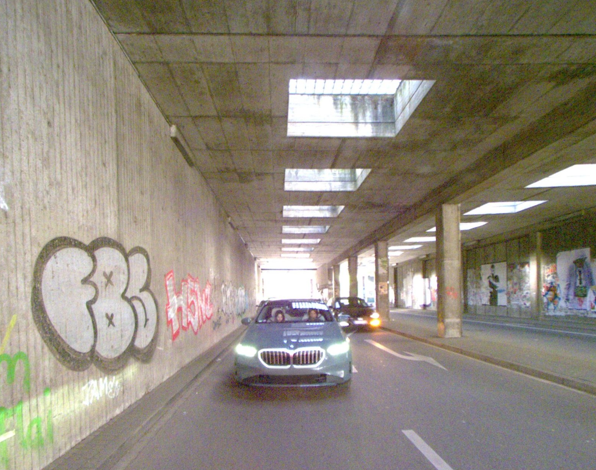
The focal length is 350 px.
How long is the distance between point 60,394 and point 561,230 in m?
20.6

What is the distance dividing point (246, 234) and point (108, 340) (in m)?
14.6

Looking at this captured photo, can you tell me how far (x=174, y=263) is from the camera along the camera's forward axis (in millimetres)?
7006

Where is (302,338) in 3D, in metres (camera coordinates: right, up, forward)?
(0.05, -1.74, 5.64)

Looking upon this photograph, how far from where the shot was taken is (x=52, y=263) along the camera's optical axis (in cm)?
315

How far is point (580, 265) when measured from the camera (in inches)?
628

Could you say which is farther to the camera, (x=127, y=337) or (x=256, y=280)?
(x=256, y=280)

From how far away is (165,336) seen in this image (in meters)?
6.02

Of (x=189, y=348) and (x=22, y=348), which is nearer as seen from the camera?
(x=22, y=348)

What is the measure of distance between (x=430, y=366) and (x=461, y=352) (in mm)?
1525

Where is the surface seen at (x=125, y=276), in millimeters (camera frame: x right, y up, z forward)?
(-2377, -571, 4604)

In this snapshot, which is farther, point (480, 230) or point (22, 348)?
point (480, 230)

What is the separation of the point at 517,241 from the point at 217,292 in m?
17.6

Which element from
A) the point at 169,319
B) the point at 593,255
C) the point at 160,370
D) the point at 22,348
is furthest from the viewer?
the point at 593,255

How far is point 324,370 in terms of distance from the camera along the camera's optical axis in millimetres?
4714

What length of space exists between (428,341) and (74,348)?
9851 mm

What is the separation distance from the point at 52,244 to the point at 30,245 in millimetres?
298

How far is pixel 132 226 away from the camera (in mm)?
5042

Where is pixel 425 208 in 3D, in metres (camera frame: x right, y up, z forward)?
(4.23, 0.82, 12.27)

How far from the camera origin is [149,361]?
5169mm

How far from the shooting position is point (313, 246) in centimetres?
2309

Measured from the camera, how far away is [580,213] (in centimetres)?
1581

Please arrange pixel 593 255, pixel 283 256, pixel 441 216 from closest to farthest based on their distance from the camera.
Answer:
pixel 441 216 < pixel 593 255 < pixel 283 256
